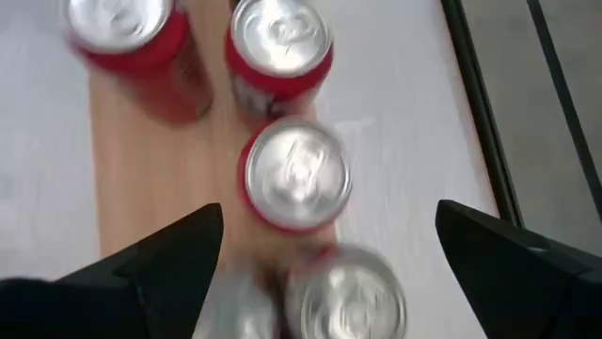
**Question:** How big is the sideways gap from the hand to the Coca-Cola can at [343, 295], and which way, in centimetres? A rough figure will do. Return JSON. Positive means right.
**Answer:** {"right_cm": 1}

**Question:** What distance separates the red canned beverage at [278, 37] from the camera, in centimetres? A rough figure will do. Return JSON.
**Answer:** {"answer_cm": 16}

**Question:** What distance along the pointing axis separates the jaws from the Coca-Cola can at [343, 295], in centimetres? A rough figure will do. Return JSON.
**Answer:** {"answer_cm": 2}

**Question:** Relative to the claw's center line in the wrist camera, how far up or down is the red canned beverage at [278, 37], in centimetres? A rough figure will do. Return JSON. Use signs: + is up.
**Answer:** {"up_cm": 6}

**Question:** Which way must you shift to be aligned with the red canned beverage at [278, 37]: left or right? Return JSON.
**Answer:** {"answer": "left"}

